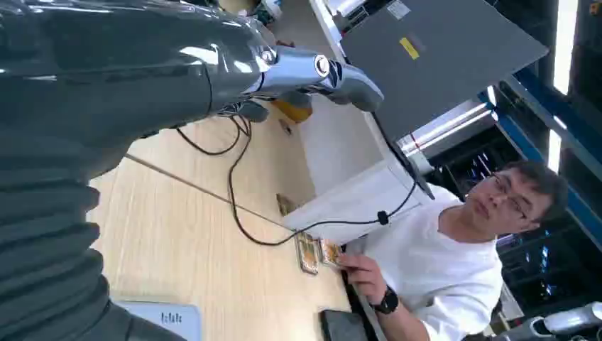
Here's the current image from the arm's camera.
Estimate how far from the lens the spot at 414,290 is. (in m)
~0.721 m

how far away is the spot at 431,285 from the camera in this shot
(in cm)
~70.4 cm

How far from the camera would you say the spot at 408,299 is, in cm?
~73.0 cm

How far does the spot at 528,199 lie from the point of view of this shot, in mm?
~624 mm

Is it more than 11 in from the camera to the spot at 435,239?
Yes

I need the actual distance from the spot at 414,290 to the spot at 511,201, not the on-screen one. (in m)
~0.290 m

